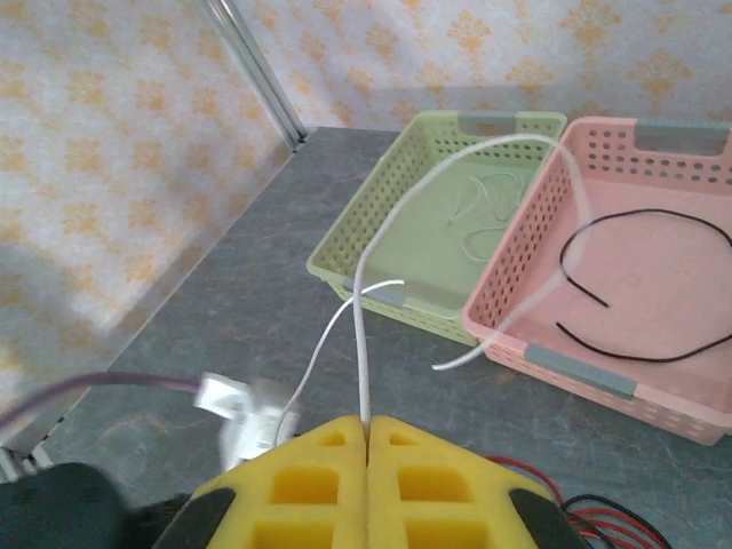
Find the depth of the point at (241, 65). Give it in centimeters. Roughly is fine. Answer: 81 centimeters
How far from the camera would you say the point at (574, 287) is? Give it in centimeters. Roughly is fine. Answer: 46 centimeters
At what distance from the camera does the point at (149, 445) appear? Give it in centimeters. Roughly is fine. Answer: 56 centimeters
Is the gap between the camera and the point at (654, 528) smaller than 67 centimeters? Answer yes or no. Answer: yes
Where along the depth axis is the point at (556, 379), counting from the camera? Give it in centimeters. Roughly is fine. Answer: 39 centimeters
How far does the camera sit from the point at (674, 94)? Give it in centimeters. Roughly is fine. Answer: 48 centimeters
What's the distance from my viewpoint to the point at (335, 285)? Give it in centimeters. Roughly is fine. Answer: 52 centimeters
